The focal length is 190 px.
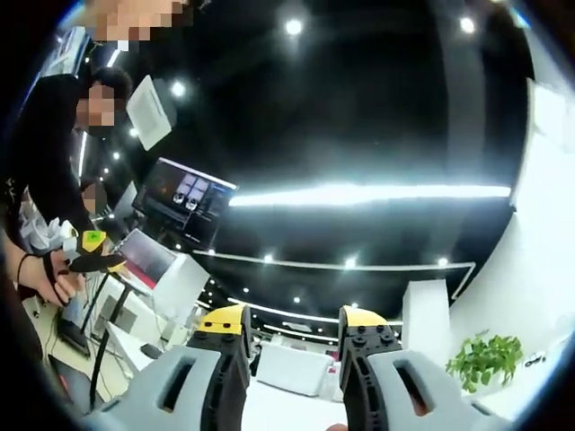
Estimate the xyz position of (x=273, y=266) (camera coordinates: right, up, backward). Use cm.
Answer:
(-47.7, -104.5, -385.7)

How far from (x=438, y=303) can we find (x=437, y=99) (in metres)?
2.913

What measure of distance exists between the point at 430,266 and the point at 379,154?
2008 millimetres

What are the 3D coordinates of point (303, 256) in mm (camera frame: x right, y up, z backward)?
(126, -748, -3483)

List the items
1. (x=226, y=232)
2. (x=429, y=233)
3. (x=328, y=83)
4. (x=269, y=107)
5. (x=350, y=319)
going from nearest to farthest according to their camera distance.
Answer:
(x=350, y=319) → (x=328, y=83) → (x=269, y=107) → (x=429, y=233) → (x=226, y=232)

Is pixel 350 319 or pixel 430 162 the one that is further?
pixel 430 162

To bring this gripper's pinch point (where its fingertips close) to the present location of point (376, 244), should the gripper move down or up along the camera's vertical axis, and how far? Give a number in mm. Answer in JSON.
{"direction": "down", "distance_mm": 396}

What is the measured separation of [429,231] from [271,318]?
503.7 cm

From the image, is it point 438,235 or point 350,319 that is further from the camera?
point 438,235

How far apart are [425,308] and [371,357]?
3.308 m

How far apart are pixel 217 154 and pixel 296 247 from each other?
2.060m

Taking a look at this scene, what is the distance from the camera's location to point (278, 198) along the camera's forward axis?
234.7 cm

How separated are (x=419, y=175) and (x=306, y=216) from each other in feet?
5.594

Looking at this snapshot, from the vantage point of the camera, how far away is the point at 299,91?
1.707 m

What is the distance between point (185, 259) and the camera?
3981 mm

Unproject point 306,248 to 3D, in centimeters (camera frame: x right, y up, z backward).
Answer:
(18.3, -56.7, -332.6)

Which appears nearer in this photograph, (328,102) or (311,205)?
(328,102)

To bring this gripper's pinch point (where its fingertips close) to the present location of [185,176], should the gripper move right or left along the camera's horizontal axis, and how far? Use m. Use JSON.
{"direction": "left", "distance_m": 0.615}

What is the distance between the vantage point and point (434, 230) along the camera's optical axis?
225.8cm

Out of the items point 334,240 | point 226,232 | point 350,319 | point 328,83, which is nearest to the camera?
point 350,319

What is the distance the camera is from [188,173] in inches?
35.50

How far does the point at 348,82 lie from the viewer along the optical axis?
148.9 centimetres

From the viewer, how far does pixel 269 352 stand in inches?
35.00

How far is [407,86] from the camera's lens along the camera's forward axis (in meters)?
1.282

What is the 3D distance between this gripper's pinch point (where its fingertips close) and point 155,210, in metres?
1.026

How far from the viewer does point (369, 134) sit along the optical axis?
5.944ft

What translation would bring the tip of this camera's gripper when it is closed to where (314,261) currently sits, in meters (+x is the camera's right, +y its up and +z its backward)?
(0.317, -0.799, -3.357)
